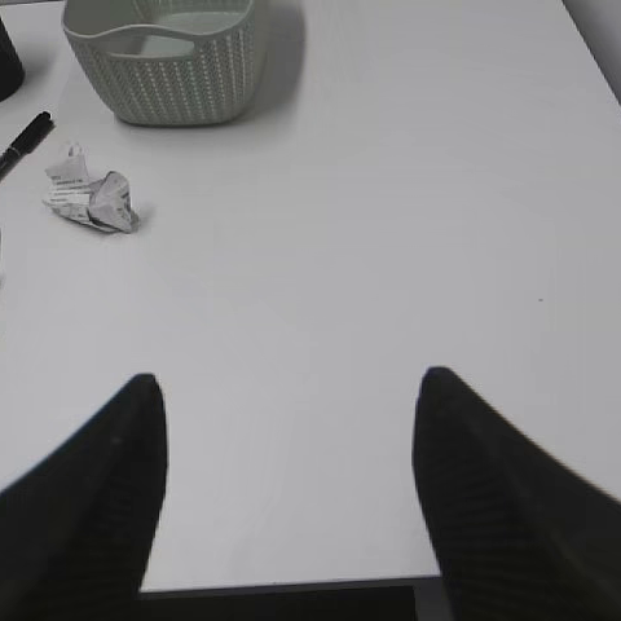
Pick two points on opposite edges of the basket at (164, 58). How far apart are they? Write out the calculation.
Physical span ≈ 14.1 cm
Edges: (80, 64), (263, 64)
Span in the image = 263 - 80 = 183 px
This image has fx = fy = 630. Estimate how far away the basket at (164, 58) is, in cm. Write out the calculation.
Depth = focal length × physical span / span in the image = 630 × 14.1 / 183 = 48.5 cm
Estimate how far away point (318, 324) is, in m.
0.408
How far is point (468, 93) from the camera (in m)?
0.538
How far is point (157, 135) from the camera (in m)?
0.533
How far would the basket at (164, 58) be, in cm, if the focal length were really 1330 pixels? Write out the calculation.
Depth = focal length × physical span / span in the image = 1330 × 14.1 / 183 = 102.5 cm
